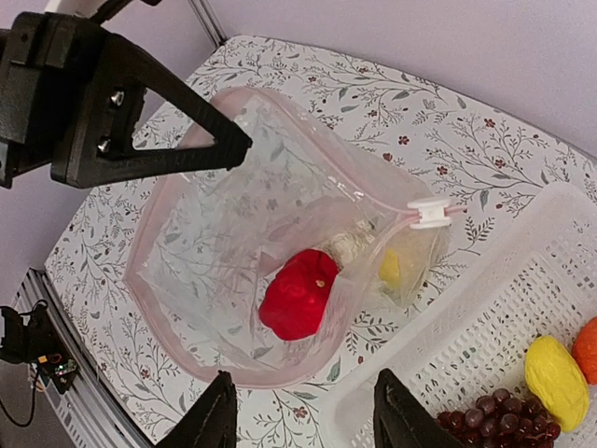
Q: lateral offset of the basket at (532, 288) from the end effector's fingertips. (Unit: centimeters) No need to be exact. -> Estimate: 28 centimeters to the right.
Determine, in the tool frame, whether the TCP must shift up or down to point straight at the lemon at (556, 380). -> It's down.
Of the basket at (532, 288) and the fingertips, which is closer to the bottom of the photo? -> The fingertips are nearer the bottom of the photo than the basket at (532, 288).
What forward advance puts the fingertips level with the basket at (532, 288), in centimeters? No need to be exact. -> Around 18 centimeters forward.
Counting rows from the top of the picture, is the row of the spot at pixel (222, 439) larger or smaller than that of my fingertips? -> The row number is larger for the spot at pixel (222, 439).
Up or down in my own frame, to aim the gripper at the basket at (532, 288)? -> You'd move down.
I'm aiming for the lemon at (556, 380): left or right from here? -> Right for the lemon at (556, 380).
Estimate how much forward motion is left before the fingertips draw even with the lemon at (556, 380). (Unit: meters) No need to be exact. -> 0.07 meters in the pointing direction.
